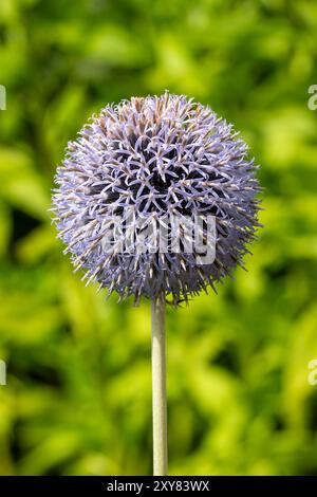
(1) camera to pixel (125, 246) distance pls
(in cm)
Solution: Around 23.4 cm
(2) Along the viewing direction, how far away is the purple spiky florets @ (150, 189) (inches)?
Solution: Around 9.3 in
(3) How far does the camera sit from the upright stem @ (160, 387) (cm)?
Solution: Around 22.1 cm
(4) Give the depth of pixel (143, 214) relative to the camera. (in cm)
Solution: Around 23.1 cm
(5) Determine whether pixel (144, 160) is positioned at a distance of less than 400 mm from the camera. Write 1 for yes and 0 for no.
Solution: 1
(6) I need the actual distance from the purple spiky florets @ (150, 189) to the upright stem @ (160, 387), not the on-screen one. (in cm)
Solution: Around 4.4 cm
